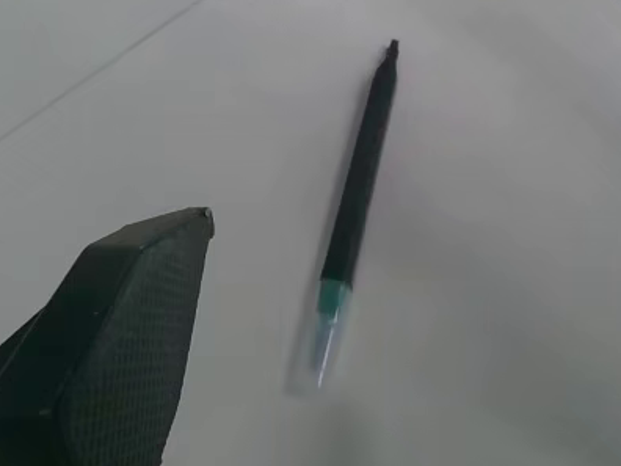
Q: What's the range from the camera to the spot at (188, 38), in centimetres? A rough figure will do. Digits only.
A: 26
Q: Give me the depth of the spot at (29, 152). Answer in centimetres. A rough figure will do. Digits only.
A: 24
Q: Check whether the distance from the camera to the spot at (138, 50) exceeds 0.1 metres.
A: yes
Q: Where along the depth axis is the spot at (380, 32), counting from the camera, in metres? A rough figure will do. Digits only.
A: 0.24
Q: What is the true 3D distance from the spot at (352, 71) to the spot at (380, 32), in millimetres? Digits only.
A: 22
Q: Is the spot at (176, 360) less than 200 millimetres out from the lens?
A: yes
